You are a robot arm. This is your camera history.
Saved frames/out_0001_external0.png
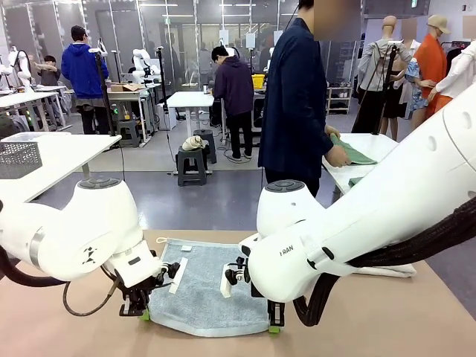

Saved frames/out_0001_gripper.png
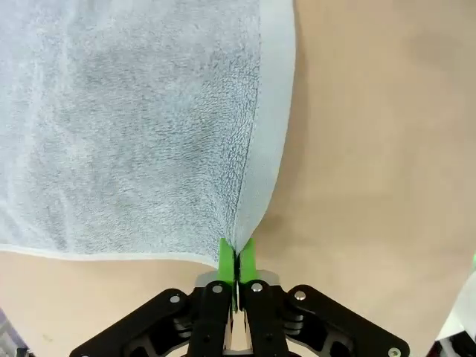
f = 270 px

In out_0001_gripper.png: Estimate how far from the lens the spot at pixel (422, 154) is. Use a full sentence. The camera sees the spot at pixel (422, 154) at a depth of 14.4 centimetres.
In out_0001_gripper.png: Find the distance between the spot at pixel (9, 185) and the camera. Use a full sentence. The distance between the camera and the spot at pixel (9, 185) comes out to 18.3 centimetres.
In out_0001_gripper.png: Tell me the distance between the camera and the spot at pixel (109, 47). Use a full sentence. The distance between the camera and the spot at pixel (109, 47) comes out to 13.9 centimetres.
